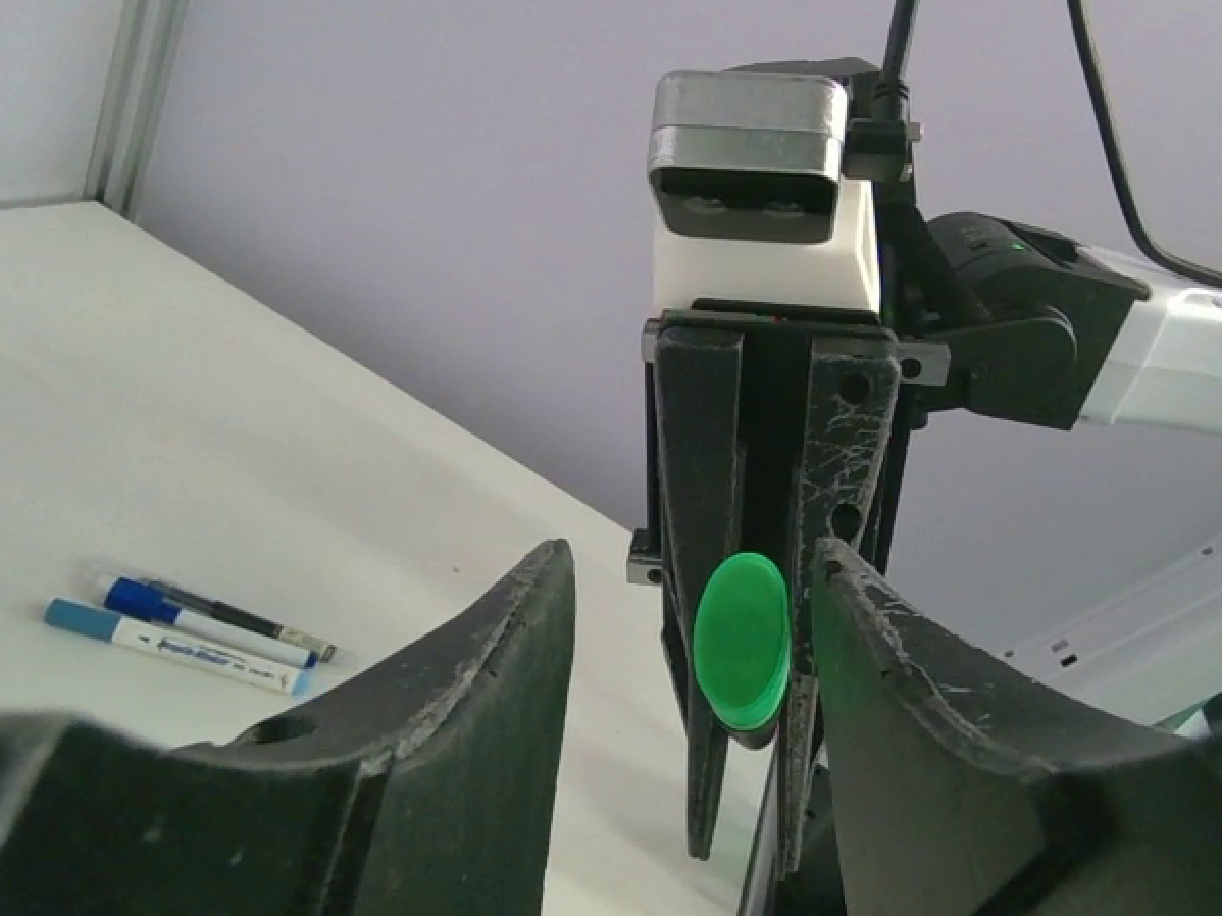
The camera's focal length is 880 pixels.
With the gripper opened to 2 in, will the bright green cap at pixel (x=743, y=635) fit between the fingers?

yes

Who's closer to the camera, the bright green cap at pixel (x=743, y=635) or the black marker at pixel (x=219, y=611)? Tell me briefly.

the bright green cap

